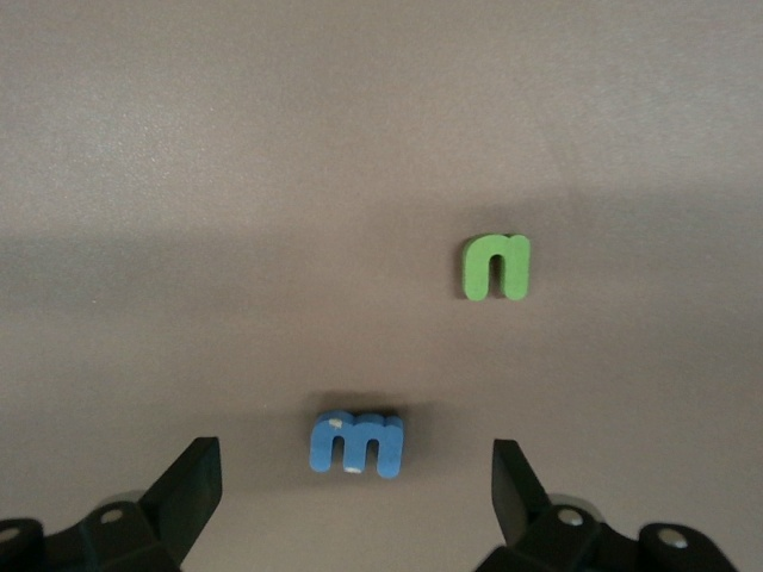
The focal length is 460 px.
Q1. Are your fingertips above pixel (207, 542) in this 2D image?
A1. Yes.

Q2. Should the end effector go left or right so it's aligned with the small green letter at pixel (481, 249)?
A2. Right, judging by the image.

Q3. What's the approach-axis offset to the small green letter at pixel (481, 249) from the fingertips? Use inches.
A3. 0.3 in in the pointing direction.

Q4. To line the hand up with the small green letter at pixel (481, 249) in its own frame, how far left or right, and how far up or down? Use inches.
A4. Shift 1.8 in right and 3.0 in up.

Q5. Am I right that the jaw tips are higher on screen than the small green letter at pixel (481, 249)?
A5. No.

